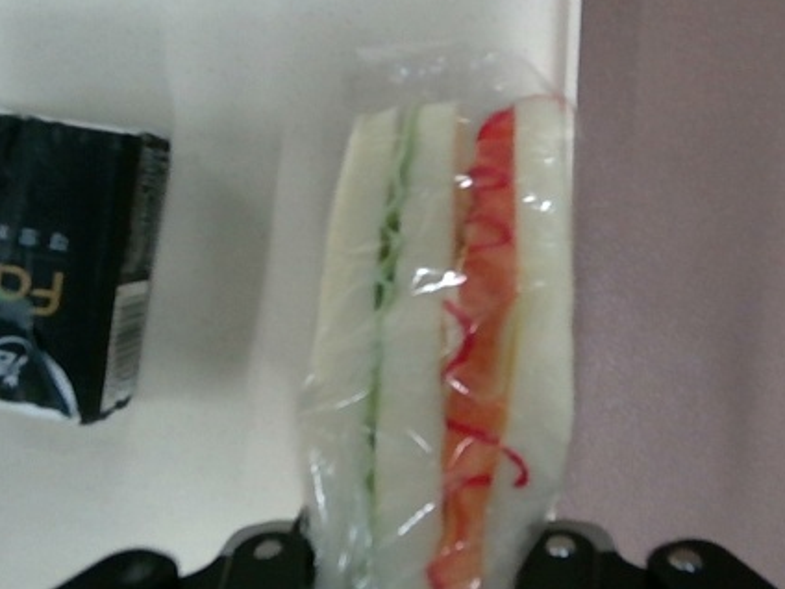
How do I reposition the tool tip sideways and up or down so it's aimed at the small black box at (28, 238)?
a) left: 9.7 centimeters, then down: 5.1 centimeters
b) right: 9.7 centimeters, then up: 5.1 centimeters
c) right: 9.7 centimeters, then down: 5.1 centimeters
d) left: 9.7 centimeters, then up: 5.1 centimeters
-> d
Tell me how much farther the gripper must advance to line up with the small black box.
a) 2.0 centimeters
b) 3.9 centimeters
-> a
